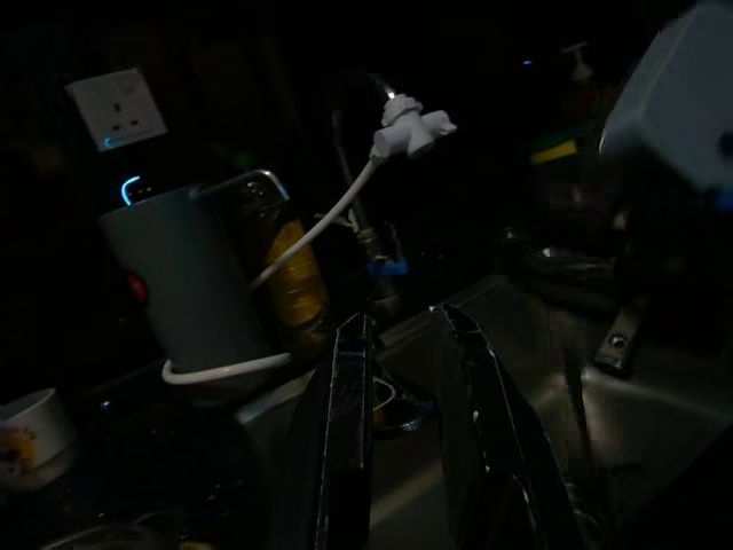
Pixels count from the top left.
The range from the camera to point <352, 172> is 639 millimeters.
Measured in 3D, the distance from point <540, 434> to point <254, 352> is 503 millimeters.
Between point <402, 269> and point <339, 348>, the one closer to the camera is point <339, 348>.
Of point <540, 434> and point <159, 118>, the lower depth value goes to point <540, 434>.
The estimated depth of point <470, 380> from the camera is 80 millimeters.
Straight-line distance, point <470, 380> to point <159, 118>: 606 millimeters.
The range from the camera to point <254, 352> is 543 millimeters.
